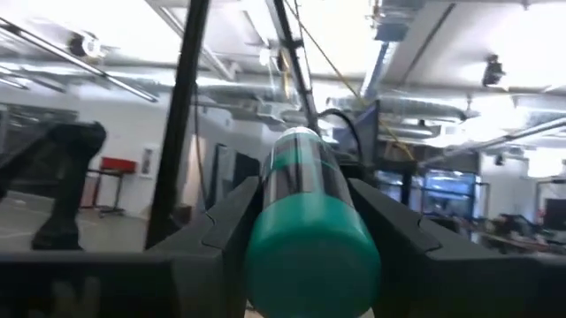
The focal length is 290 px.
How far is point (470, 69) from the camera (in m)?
3.368
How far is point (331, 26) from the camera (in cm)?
298.2
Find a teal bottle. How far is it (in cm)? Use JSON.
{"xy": [313, 263], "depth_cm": 6.5}
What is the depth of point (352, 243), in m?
0.064
